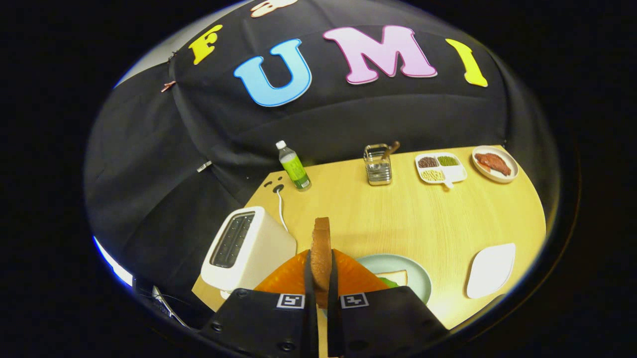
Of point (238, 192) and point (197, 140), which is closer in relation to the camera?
point (197, 140)

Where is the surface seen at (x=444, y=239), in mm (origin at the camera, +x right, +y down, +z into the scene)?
(262, 135, 261)

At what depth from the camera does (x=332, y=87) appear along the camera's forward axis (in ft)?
1.630

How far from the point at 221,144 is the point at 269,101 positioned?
441 millimetres

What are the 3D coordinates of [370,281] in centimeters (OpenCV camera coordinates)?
(2.9, 6.8, 8.2)

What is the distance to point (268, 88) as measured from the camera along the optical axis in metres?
0.530

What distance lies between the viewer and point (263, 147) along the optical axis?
30.10 inches

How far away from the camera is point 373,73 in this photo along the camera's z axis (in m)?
0.419

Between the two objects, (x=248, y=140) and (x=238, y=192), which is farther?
(x=238, y=192)

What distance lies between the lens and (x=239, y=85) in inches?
20.64

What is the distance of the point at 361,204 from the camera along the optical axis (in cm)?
44.9

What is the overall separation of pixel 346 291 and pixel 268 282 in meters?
0.047

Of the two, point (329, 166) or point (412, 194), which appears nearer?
point (412, 194)

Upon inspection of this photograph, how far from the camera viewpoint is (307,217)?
482 millimetres

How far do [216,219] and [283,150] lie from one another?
69.1 cm

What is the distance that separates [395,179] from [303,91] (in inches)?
19.66

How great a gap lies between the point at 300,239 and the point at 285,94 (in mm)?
605

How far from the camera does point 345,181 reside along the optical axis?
22.20 inches

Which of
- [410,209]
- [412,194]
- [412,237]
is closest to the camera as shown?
[412,237]

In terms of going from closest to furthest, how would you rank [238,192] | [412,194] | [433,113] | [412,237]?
[412,237] < [412,194] < [433,113] < [238,192]

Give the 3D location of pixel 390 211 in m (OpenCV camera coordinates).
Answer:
(0.173, 0.075, 0.389)

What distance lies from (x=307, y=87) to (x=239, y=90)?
13.10 inches

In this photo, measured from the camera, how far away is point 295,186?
657 millimetres
